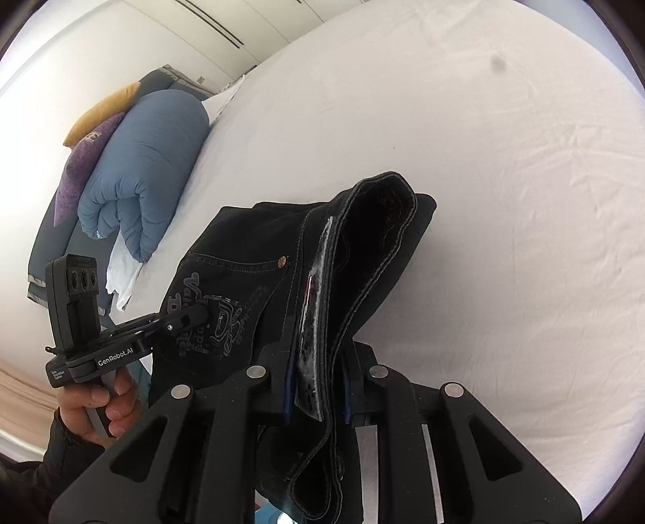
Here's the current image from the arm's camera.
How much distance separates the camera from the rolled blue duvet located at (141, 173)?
65.0 cm
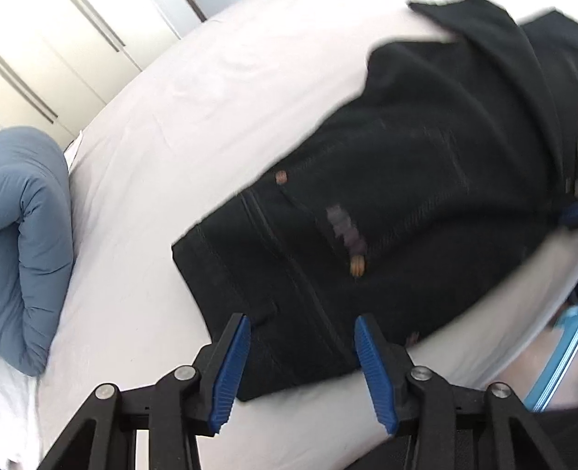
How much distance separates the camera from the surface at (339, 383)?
16.2 cm
